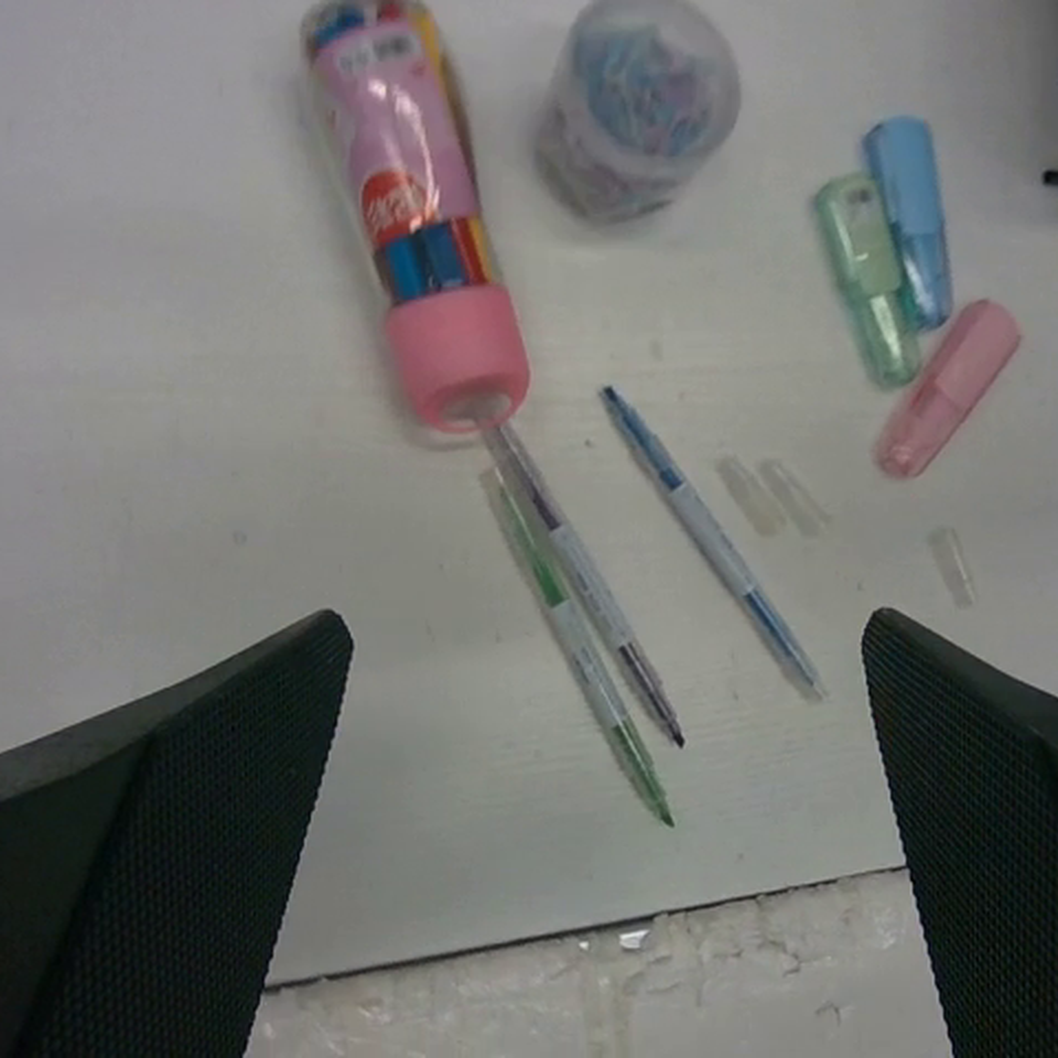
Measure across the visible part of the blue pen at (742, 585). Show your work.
Real size ≈ 14.6 cm
Edge pixels: (604, 387), (819, 696)
Size in the image = sqrt((819 - 604)^2 + (696 - 387)^2) = 376 px
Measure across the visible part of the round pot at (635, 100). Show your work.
Real size ≈ 6.6 cm
Edge pixels: (541, 111), (737, 111)
Size in the image = 737 - 541 = 196 px
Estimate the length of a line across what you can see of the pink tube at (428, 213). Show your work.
Real size ≈ 3.7 cm
Edge pixels: (364, 232), (478, 199)
Size in the image = sqrt((478 - 364)^2 + (232 - 199)^2) = 119 px
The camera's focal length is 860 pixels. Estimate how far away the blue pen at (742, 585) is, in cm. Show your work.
Distance = focal length * real size / size in the image = 860 * 14.6 / 376 = 33.4 cm
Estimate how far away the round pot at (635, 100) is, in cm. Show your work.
Distance = focal length * real size / size in the image = 860 * 6.6 / 196 = 29.0 cm
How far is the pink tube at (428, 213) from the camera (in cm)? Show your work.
Distance = focal length * real size / size in the image = 860 * 3.7 / 119 = 26.7 cm
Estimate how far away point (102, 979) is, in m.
0.08
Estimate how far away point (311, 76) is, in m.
0.26
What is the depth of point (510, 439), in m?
0.30
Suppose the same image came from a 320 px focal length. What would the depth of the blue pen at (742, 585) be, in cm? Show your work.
Distance = focal length * real size / size in the image = 320 * 14.6 / 376 = 12.4 cm
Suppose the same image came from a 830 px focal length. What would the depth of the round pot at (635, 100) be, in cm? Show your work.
Distance = focal length * real size / size in the image = 830 * 6.6 / 196 = 27.9 cm
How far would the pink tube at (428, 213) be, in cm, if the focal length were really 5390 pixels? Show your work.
Distance = focal length * real size / size in the image = 5390 * 3.7 / 119 = 167.6 cm
